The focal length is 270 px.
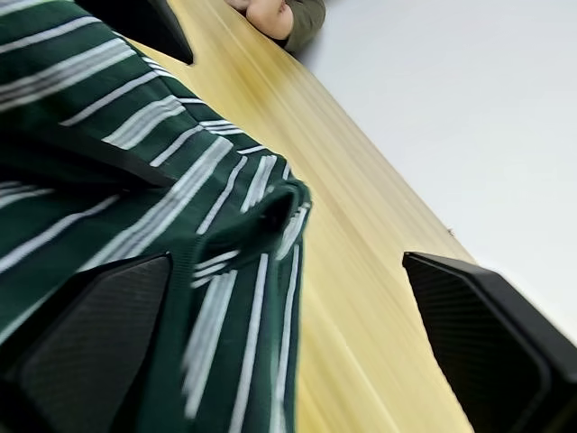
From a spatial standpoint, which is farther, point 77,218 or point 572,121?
point 572,121

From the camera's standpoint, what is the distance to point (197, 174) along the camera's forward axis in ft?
0.519

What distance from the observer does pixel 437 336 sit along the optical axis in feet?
0.258

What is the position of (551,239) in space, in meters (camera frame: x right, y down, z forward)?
(0.511, 0.010, 0.526)

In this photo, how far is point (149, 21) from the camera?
0.124m

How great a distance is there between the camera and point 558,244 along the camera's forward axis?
20.38 inches

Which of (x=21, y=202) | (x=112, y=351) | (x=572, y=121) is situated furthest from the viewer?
(x=572, y=121)

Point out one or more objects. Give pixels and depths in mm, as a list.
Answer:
- shirt (136, 179): 118 mm

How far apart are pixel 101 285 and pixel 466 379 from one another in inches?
3.51

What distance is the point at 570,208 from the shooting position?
507mm

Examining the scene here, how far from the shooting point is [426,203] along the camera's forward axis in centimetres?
67.5

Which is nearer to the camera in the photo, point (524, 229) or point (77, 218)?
point (77, 218)

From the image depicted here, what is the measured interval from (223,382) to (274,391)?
0.076 ft

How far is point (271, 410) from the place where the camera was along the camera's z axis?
0.101 meters

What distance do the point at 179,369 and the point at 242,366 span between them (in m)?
0.023

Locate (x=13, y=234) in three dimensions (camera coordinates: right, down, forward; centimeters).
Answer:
(-8.4, 0.0, 8.3)

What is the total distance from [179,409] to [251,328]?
0.122ft

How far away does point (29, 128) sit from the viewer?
0.306ft
